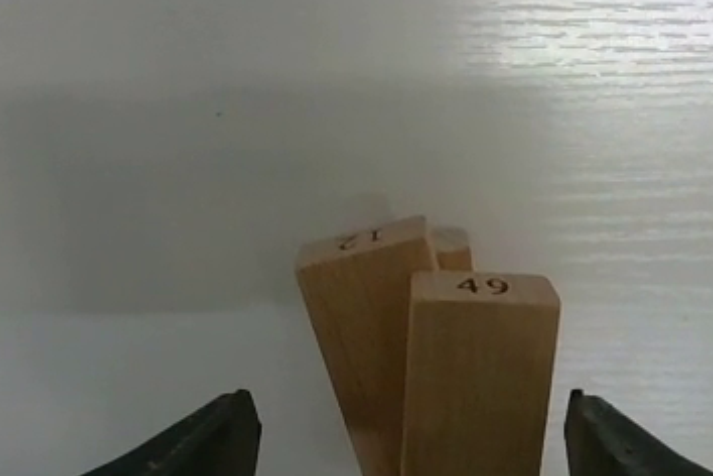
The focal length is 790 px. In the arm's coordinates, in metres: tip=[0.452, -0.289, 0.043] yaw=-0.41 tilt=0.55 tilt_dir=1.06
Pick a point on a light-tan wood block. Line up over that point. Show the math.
Light-tan wood block: pixel (351, 275)
Spot straight below the gripper: (406, 410)
Offset right in the image ~ -0.009 m
Offset up in the image ~ 0.026 m
Image right, in the arm's axes = (cos(yaw), sin(yaw)) = (cos(-0.41), sin(-0.41)) = (0.917, -0.399)
Image up, in the arm's axes = (-sin(yaw), cos(yaw)) = (0.399, 0.917)
Move = offset right * image right + offset up * image up = -0.009 * (0.917, -0.399) + 0.026 * (0.399, 0.917) = (0.002, 0.027) m
New position = tip + move = (0.452, -0.289) + (0.002, 0.027) = (0.454, -0.262) m
Distance to move = sqrt(0.002**2 + 0.027**2) = 0.027 m
Lined up before the move (within 0.02 m)? 0.027 >= 0.02, so no
